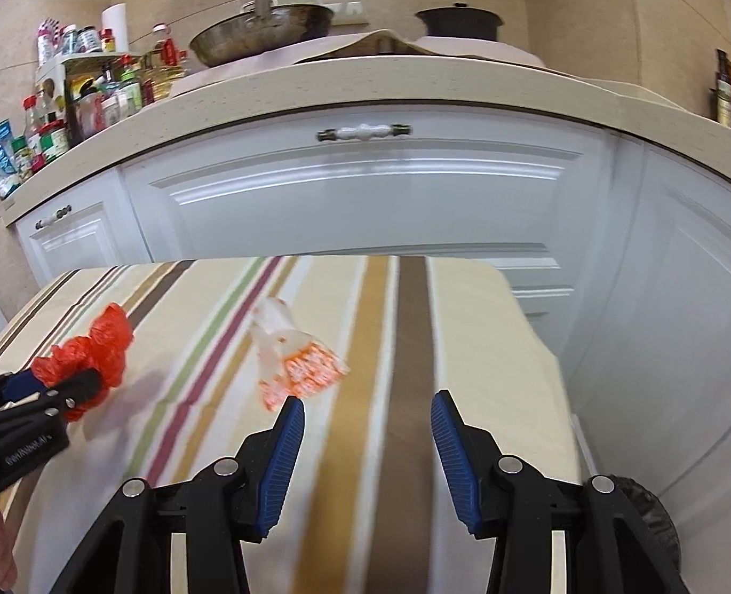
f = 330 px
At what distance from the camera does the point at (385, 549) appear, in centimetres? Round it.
~12cm
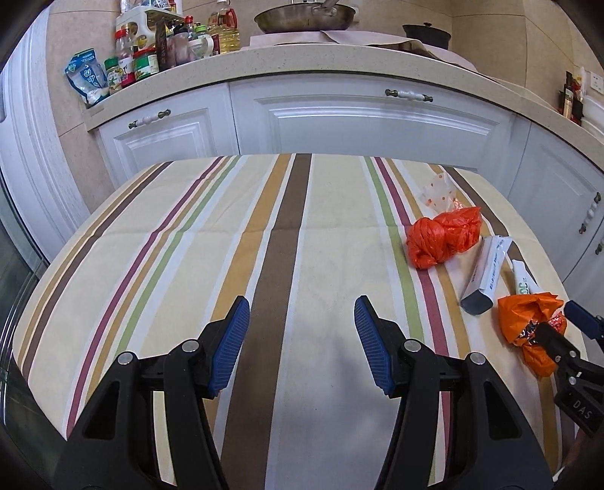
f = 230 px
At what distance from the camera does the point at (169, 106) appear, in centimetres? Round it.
~39cm
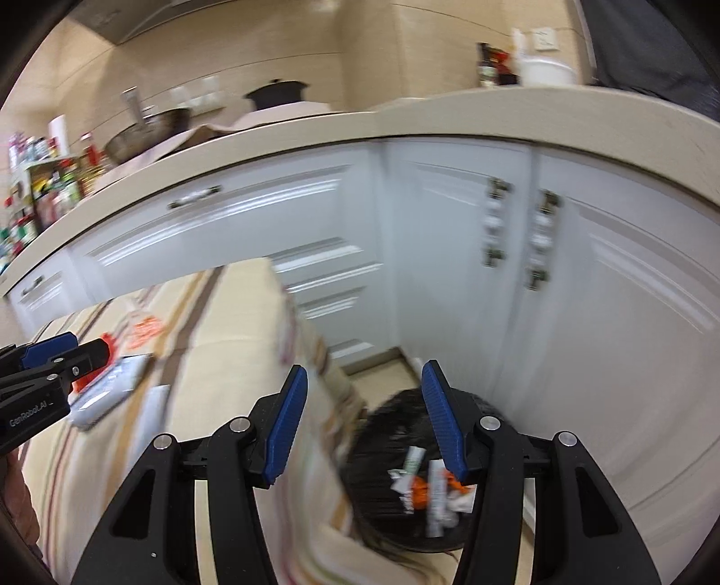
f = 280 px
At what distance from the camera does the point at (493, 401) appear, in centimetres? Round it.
~45cm
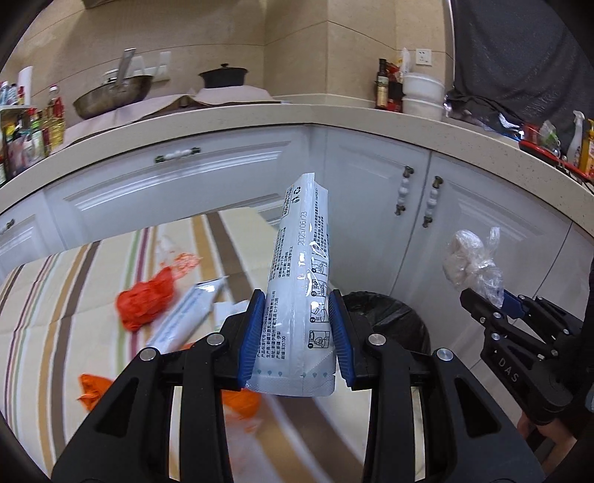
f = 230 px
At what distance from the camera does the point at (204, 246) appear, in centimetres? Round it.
~36cm
